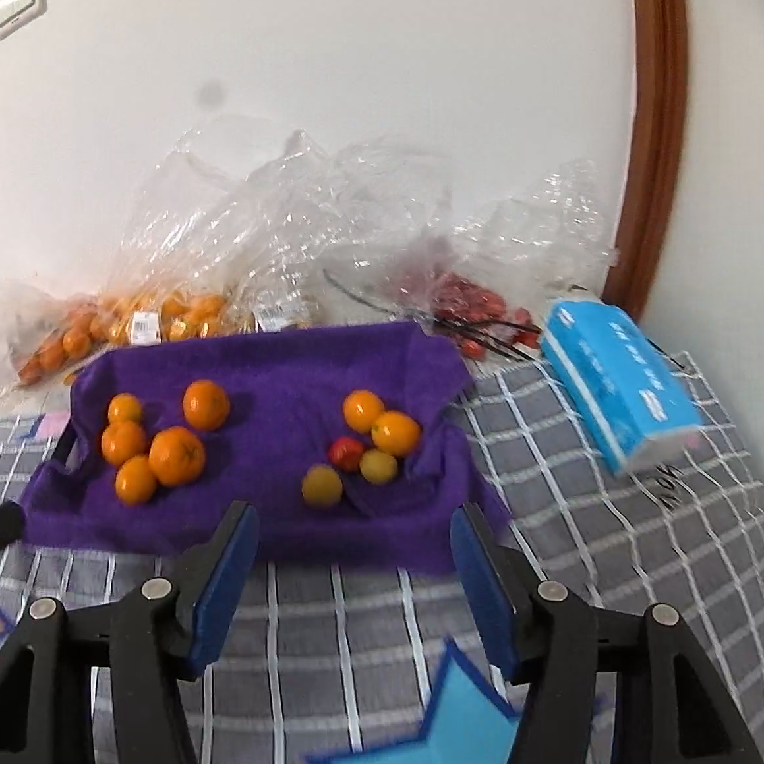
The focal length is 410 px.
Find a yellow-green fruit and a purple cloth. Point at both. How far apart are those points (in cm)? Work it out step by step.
Yellow-green fruit: pixel (322, 487), depth ~ 26.7 cm
Purple cloth: pixel (286, 383), depth ~ 36.7 cm
Offset across the image ~ 8.6 cm
Depth offset = 36.7 - 26.7 = 10.0 cm
Distance = sqrt(offset across the image**2 + depth offset**2) = sqrt(8.6**2 + 10.0**2) = 13.2 cm
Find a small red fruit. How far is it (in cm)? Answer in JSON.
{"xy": [345, 454], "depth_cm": 28.8}
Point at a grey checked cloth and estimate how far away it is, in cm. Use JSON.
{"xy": [330, 656], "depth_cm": 20.6}
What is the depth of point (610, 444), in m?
0.272
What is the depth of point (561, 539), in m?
0.239
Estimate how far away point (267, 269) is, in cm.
37.5
